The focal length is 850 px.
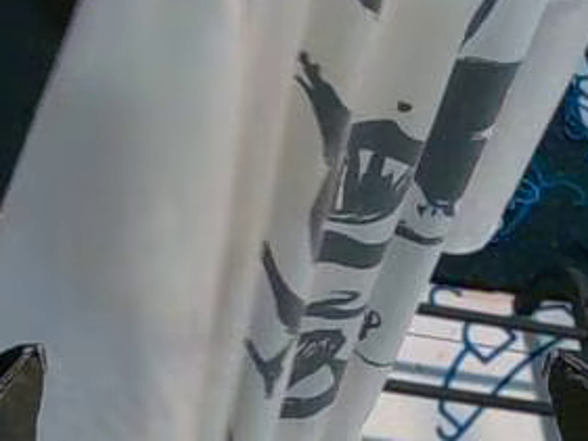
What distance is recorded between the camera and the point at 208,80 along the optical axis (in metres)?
0.252

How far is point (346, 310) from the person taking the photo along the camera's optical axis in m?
0.460

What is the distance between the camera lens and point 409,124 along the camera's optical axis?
14.77 inches

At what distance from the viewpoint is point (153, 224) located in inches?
10.88

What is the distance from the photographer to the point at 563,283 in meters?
1.042

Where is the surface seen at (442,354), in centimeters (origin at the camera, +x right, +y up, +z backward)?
(18.1, -16.5, -105.3)

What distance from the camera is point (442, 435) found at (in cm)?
97.9

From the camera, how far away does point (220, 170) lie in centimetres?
27.8

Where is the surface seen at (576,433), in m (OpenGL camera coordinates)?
(0.034, -0.026, -0.105)

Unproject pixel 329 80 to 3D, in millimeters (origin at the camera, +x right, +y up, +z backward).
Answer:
(12, 48, -297)

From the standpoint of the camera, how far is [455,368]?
1044mm

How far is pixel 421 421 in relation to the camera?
98.5 cm

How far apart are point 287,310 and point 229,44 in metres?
0.153
